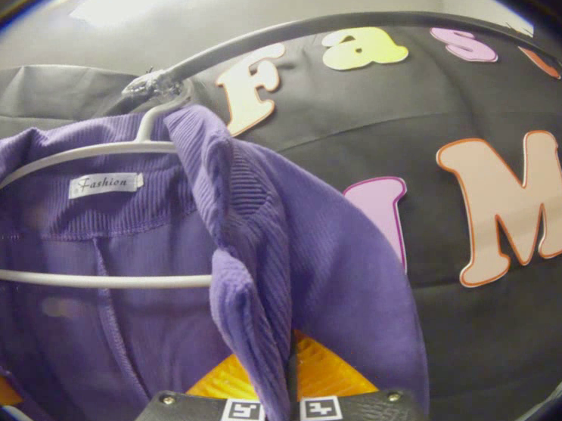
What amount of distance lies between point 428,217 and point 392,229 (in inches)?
2.80

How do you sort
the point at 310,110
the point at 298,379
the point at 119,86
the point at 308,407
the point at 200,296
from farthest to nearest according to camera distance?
the point at 119,86, the point at 310,110, the point at 200,296, the point at 298,379, the point at 308,407

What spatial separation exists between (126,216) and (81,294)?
62mm

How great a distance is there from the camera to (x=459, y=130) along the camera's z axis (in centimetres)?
35.3

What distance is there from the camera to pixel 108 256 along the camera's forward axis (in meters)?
0.112

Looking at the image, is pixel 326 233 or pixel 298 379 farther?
pixel 326 233

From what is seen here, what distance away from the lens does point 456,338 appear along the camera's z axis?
29.7 cm

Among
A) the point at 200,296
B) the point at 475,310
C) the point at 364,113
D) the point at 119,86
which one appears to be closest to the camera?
the point at 200,296

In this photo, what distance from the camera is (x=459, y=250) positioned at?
333mm

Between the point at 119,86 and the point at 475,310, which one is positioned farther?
the point at 119,86

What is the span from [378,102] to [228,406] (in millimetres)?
570

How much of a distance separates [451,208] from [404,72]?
1.245 ft

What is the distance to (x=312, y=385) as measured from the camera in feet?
0.231

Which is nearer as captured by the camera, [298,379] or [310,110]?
[298,379]

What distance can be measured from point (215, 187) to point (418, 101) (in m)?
0.511

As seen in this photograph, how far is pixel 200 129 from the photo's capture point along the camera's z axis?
0.110 metres

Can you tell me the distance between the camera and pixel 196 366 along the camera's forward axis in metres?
0.109

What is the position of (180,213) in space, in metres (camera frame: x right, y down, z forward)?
(-0.060, 0.001, 0.135)

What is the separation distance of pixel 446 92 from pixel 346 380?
590 millimetres

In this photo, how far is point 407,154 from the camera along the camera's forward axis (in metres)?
0.401

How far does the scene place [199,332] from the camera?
0.390 ft

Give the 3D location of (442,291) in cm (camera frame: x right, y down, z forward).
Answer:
(28.9, 15.4, 33.5)

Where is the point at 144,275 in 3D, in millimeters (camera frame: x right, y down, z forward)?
(-77, 40, 115)
